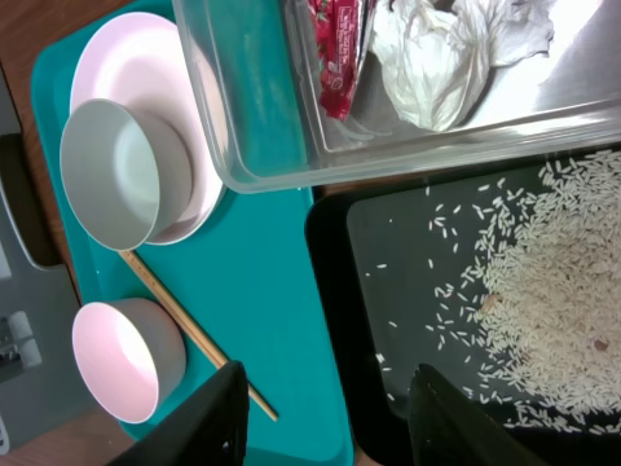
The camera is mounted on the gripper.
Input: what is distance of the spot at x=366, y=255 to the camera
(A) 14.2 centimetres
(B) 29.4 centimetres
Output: B
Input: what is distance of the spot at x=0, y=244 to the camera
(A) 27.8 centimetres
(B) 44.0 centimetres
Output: B
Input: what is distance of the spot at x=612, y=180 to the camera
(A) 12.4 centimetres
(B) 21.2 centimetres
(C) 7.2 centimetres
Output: B
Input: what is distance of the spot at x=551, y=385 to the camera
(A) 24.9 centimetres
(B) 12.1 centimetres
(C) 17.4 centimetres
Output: A
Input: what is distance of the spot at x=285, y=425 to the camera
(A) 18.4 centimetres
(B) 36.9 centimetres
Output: B
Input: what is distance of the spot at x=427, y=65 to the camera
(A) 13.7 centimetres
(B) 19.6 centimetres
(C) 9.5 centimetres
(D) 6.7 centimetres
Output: B
